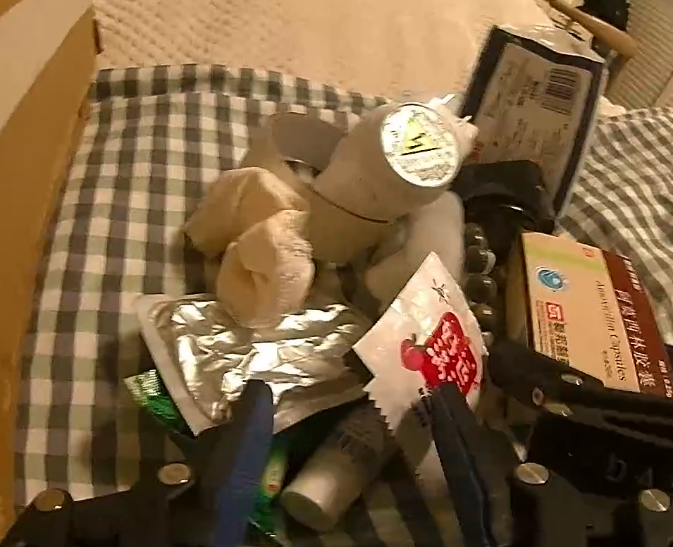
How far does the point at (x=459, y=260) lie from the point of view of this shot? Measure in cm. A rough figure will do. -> 16 centimeters
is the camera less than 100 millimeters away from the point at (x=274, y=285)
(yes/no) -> no
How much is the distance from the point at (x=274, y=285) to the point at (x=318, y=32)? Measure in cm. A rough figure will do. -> 25 centimeters
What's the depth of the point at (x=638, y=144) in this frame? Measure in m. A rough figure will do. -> 0.29 meters
